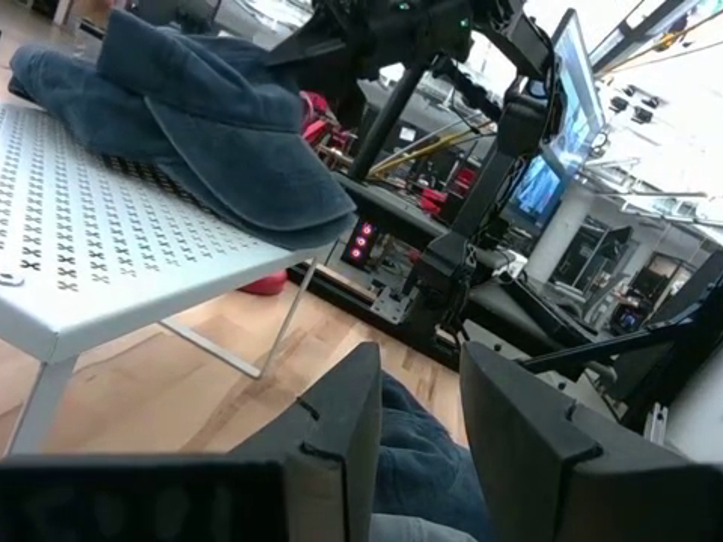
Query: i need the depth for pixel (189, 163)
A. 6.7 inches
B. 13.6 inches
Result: B
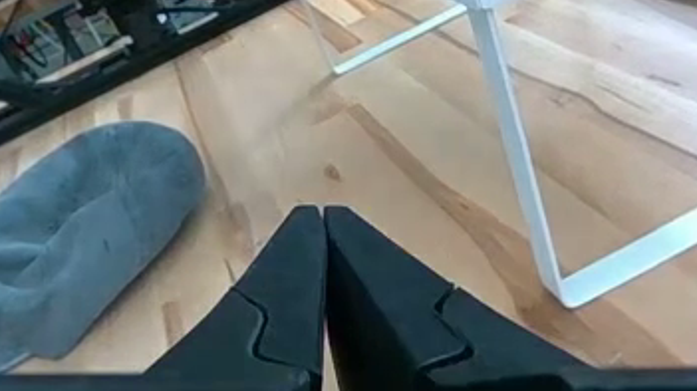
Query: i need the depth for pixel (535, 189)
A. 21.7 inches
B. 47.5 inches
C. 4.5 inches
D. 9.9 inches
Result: D
